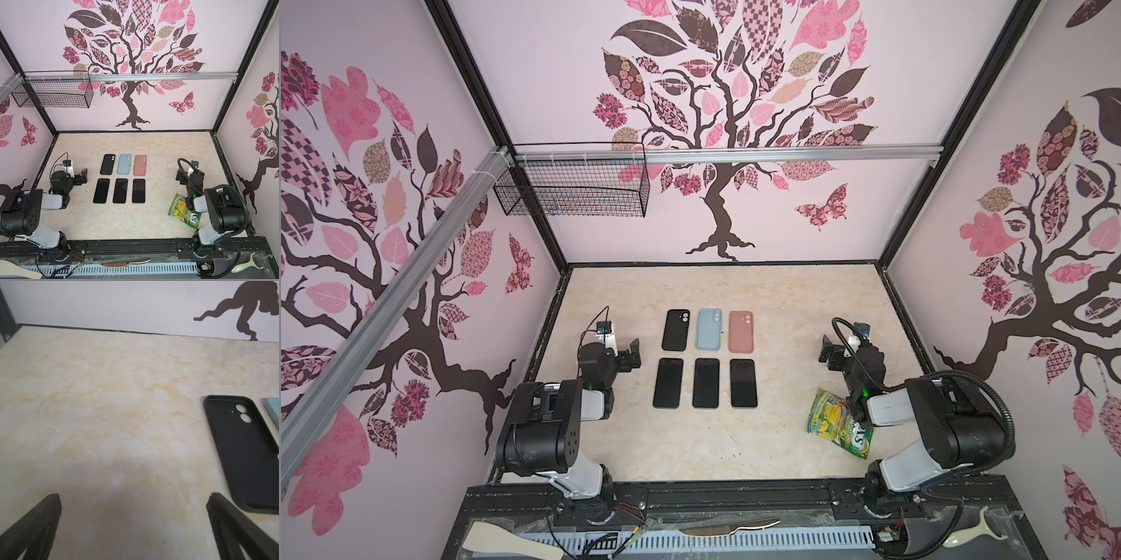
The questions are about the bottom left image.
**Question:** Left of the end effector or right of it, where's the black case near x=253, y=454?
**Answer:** right

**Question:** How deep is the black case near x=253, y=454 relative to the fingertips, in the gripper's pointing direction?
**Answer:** 8.8 cm

